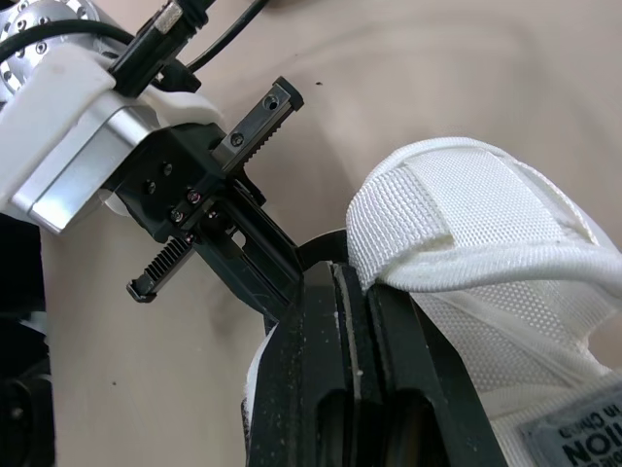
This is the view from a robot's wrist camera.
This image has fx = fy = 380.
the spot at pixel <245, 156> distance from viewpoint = 15.2 cm
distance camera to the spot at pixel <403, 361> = 6.1 cm
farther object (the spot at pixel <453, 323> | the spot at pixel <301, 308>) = the spot at pixel <453, 323>
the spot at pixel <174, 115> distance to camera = 14.7 cm
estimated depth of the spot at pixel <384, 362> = 6.1 cm
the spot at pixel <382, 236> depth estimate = 7.6 cm
